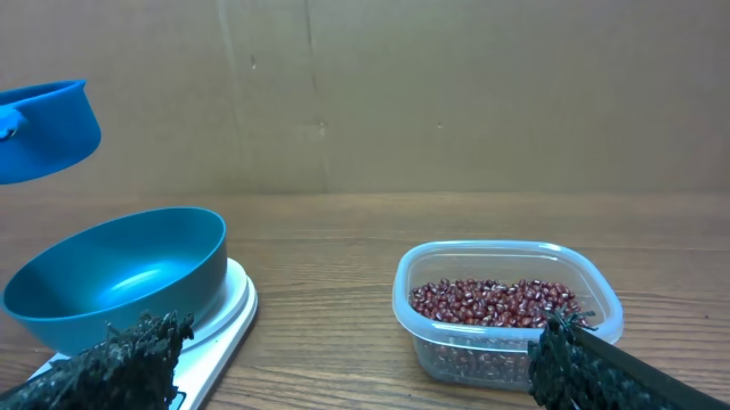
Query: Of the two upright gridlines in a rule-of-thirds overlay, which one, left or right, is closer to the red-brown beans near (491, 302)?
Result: right
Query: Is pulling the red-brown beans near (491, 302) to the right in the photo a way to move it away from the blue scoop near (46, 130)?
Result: yes
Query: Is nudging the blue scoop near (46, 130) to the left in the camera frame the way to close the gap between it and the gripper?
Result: no
